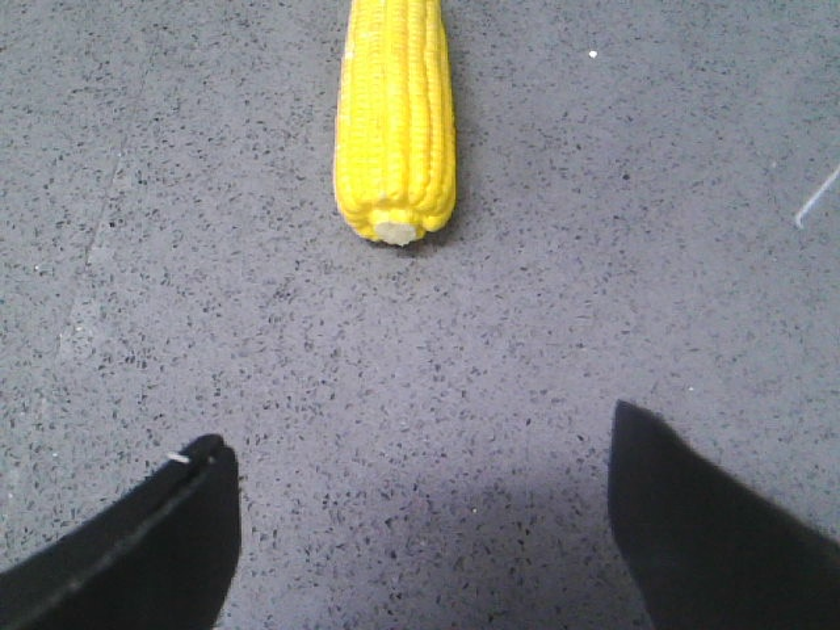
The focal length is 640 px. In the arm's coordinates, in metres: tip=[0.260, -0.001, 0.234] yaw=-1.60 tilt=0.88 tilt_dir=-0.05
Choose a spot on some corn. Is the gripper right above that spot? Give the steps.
Corn: pixel (395, 125)
Going straight down, the gripper lands at: (424, 571)
Gap right in the image ≈ -0.010 m
Gap up in the image ≈ 0.160 m
Image right, in the arm's axes = (cos(yaw), sin(yaw)) = (cos(-1.60), sin(-1.60)) = (-0.029, -1.000)
Image up, in the arm's axes = (-sin(yaw), cos(yaw)) = (1.000, -0.029)
Move = gap right × image right + gap up × image up = -0.010 × (-0.029, -1.000) + 0.160 × (1.000, -0.029) = (0.160, 0.005) m
Goal = tip + move = (0.260, -0.001) + (0.160, 0.005) = (0.420, 0.004) m
Length of the move = √(0.160² + 0.005²) = 0.160 m
Lined up (within 0.02 m)? 0.160 ≥ 0.02, so no
